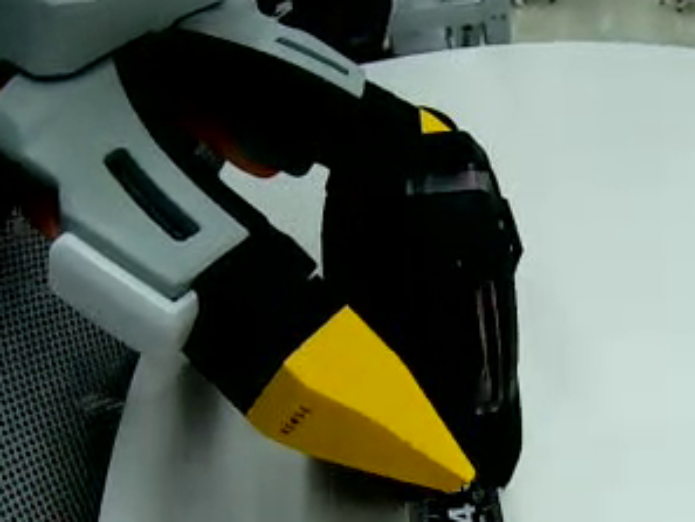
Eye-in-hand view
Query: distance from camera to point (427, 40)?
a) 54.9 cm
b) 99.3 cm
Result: b
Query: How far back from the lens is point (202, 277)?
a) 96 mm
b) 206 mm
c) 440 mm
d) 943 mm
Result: a
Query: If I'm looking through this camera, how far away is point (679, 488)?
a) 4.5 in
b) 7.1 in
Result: a
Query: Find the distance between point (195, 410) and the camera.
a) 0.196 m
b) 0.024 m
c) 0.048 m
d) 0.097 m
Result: a
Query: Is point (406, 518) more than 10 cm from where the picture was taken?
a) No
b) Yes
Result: b
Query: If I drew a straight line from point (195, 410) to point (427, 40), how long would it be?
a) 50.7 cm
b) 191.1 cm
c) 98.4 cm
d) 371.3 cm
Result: c
